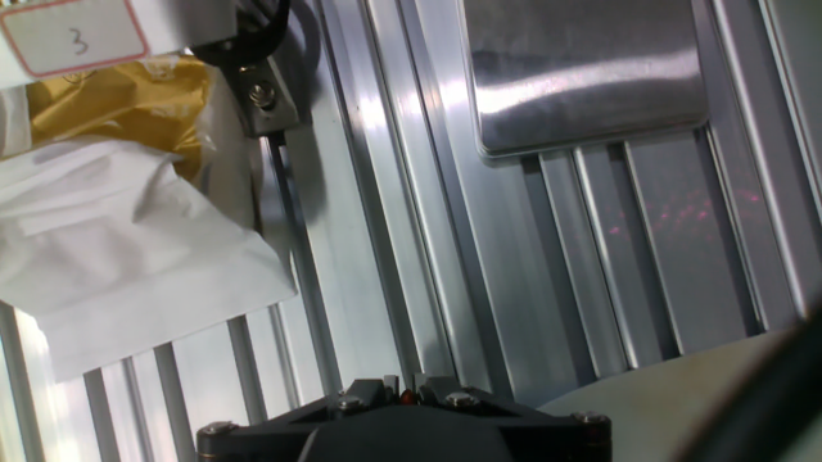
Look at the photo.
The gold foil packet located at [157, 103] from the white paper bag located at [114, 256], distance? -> 7.2 centimetres.
